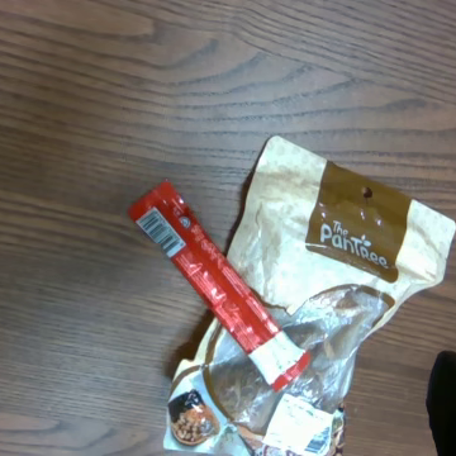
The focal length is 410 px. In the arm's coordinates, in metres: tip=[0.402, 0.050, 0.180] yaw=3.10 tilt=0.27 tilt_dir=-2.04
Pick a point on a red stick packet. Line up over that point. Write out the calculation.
Red stick packet: at (160, 213)
Spot straight below the gripper: (170, 224)
Gap right in the picture ≈ -0.007 m
Gap up in the picture ≈ 0.007 m
Picture right, in the arm's axes = (cos(yaw), sin(yaw)) = (cos(3.10), sin(3.10)) = (-0.999, 0.042)
Picture up, in the arm's axes = (-sin(yaw), cos(yaw)) = (-0.042, -0.999)
Move = gap right * picture right + gap up * picture up = -0.007 * (-0.999, 0.042) + 0.007 * (-0.042, -0.999) = (0.007, -0.007) m
New position = tip + move = (0.402, 0.050) + (0.007, -0.007) = (0.409, 0.043) m
Length of the move = sqrt(0.007^2 + (-0.007)^2) = 0.010 m
Lined up to begin with (within 0.02 m)? 0.010 < 0.02, so yes
